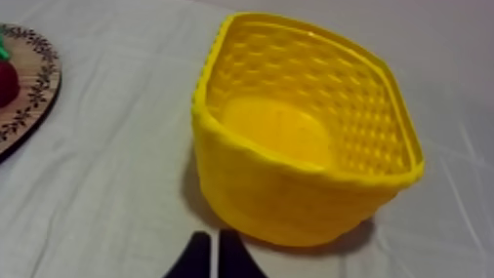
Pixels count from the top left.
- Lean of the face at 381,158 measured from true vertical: 14 degrees
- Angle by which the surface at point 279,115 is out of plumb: 87 degrees
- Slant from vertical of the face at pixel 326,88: 13 degrees
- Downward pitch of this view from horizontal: 42 degrees
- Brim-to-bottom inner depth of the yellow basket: 10.4 centimetres
